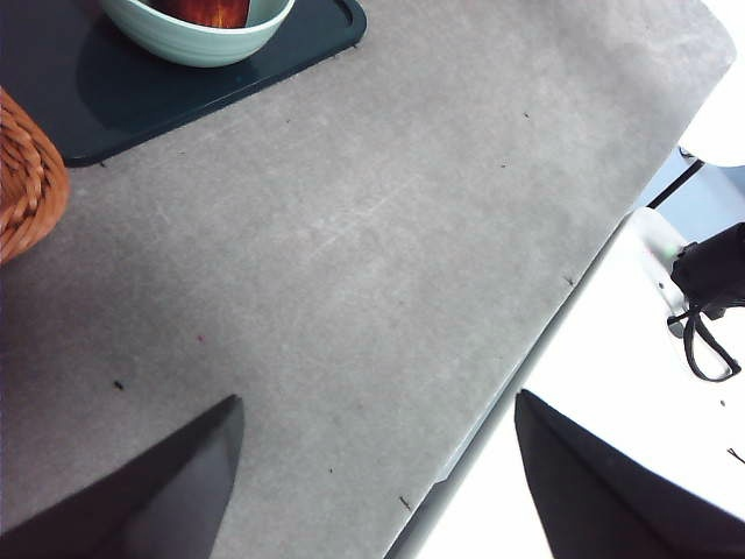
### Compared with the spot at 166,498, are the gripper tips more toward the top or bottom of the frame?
top

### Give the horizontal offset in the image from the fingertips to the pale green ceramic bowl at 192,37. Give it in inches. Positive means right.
-4.0

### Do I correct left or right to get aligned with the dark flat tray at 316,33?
left

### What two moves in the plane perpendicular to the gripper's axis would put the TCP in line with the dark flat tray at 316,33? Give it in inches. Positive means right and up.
-1.9, 4.1

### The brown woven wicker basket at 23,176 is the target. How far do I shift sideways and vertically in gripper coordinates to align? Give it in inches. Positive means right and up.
-5.6, 1.4

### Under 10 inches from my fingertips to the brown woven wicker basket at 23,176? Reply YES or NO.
YES

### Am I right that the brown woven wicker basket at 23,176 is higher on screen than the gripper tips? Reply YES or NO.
YES

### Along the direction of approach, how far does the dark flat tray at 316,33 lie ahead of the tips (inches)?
12.8

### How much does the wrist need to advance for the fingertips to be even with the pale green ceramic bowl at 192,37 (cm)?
20.8

